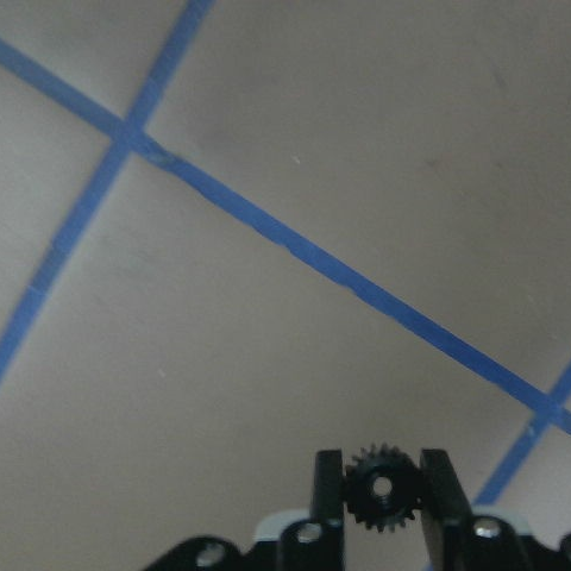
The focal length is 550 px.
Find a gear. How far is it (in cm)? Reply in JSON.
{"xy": [381, 484], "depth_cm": 14.3}
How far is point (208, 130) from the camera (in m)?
0.254
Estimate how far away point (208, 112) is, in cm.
25.2
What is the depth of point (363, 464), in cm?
14.5
